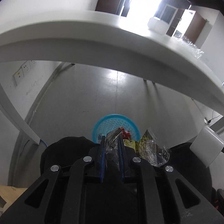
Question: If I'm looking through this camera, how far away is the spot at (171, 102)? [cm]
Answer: Its depth is about 136.3 cm.

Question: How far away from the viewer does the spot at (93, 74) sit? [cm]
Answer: I'd say 123.0 cm.

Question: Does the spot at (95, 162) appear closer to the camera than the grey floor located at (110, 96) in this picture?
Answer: Yes

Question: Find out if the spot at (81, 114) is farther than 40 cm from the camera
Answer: Yes

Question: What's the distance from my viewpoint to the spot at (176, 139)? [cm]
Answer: Roughly 97.9 cm.

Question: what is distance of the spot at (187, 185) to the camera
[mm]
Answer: It's about 44 mm away.

